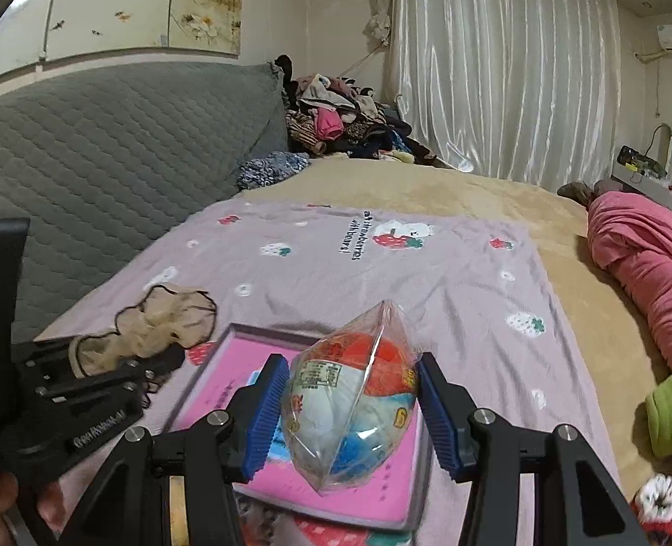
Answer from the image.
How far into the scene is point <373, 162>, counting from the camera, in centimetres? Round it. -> Estimated at 144 cm.
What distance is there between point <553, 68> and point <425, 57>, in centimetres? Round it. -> Close to 113 cm.
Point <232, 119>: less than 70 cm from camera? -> No.
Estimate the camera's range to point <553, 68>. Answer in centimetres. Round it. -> Point <553, 68> sits about 150 cm away.
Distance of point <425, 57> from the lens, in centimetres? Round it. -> About 178 cm from the camera.
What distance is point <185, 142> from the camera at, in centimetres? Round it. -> Maybe 88 cm.
